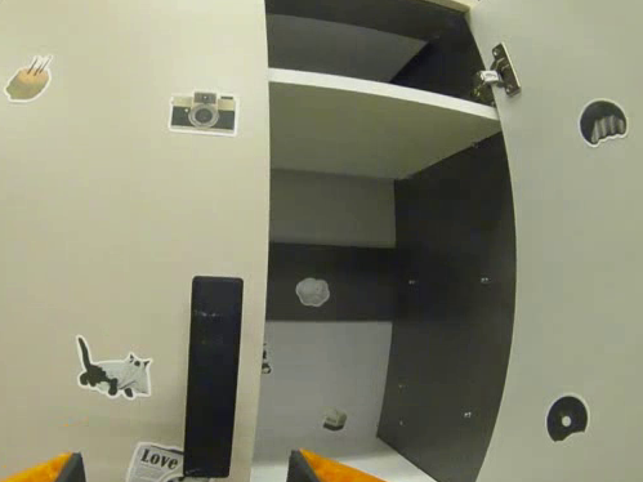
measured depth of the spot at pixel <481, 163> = 43 centimeters
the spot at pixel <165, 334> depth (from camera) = 25 centimeters
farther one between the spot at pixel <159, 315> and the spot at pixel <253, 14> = the spot at pixel <253, 14>
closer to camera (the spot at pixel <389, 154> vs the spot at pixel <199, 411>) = the spot at pixel <199, 411>
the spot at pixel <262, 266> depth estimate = 27 centimeters
